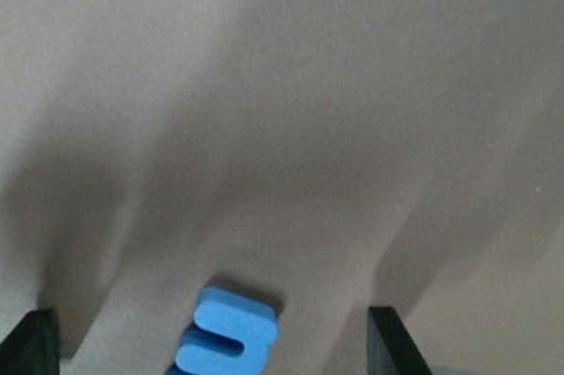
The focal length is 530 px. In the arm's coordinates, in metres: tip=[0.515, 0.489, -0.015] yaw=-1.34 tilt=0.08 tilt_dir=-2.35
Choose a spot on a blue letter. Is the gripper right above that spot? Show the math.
Blue letter: pixel (220, 356)
Where the gripper would land: (212, 316)
Error right in the picture ≈ 0.003 m
Error up in the picture ≈ -0.002 m
Picture right, in the arm's axes = (cos(yaw), sin(yaw)) = (cos(-1.34), sin(-1.34)) = (0.229, -0.973)
Picture up, in the arm's axes = (-sin(yaw), cos(yaw)) = (0.973, 0.229)
Move = error right × picture right + error up × picture up = 0.003 × (0.229, -0.973) + (-0.002) × (0.973, 0.229) = (-0.001, -0.003) m
Target = tip + move = (0.515, 0.489) + (-0.001, -0.003) = (0.514, 0.486) m
Length of the move = √((-0.001)² + (-0.003)²) = 0.003 m
Lined up (within 0.02 m)? 0.003 < 0.02, so yes
